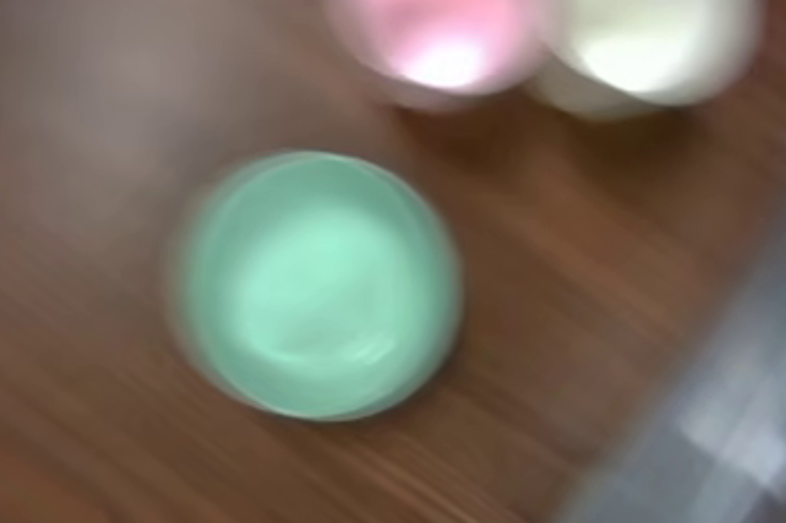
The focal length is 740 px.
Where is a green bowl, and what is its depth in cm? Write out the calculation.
Pixel: (318, 281)
Edges: (185, 253), (455, 320)
Span in pixels = √((455 − 185)² + (320 − 253)²) = 278 px
Real span ≈ 14.1 cm
Distance from the camera = focal length × real span / span in pixels = 740 × 14.1 / 278 = 37.5 cm
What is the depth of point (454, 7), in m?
0.318
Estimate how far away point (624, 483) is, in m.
0.397
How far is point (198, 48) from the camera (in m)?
0.364
